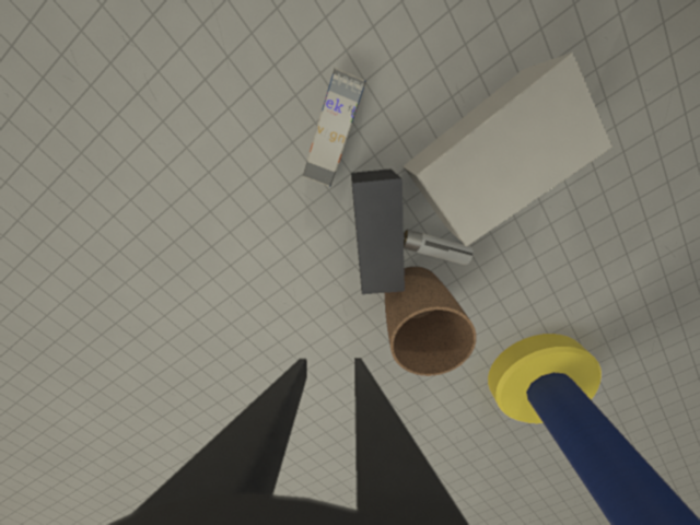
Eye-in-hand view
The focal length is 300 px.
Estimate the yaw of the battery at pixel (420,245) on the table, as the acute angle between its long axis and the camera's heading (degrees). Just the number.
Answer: 73
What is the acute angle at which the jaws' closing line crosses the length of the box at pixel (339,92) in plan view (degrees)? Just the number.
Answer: 69
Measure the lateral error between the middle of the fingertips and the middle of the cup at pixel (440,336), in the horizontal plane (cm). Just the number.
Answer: 6
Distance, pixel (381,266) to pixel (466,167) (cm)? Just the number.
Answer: 7
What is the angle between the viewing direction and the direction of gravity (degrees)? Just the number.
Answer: 24
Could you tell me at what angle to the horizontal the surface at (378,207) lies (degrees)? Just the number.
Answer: 0
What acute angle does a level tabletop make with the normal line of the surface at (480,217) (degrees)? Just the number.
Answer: 90
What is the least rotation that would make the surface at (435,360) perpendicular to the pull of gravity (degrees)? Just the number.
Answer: 89
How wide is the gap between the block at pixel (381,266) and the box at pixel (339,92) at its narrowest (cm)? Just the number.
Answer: 1
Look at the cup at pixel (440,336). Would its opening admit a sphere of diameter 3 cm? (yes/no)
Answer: Yes
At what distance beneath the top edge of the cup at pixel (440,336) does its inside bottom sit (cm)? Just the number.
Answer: 6
